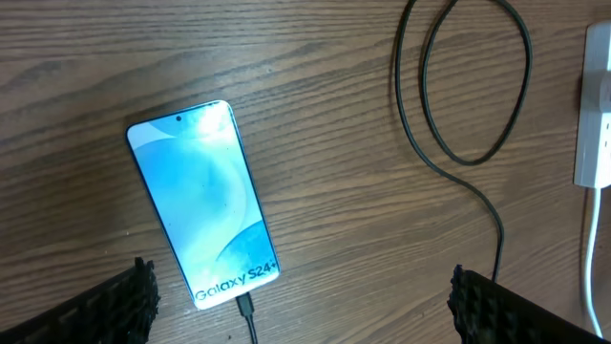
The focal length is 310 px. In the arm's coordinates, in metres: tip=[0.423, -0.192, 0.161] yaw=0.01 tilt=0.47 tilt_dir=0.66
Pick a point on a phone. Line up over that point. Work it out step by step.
Phone: at (185, 143)
Spot straight below the gripper: (228, 181)
Error right in the image ≈ -0.030 m
Error up in the image ≈ 0.029 m
Image right, in the arm's axes = (cos(yaw), sin(yaw)) = (cos(0.01), sin(0.01)) = (1.000, 0.010)
Image up, in the arm's axes = (-sin(yaw), cos(yaw)) = (-0.010, 1.000)
Move = error right * image right + error up * image up = -0.030 * (1.000, 0.010) + 0.029 * (-0.010, 1.000) = (-0.030, 0.029) m
Target = tip + move = (0.423, -0.192) + (-0.030, 0.029) = (0.393, -0.163) m
Length of the move = sqrt((-0.030)^2 + 0.029^2) = 0.042 m
Lined up already (within 0.02 m)? 0.042 >= 0.02, so no
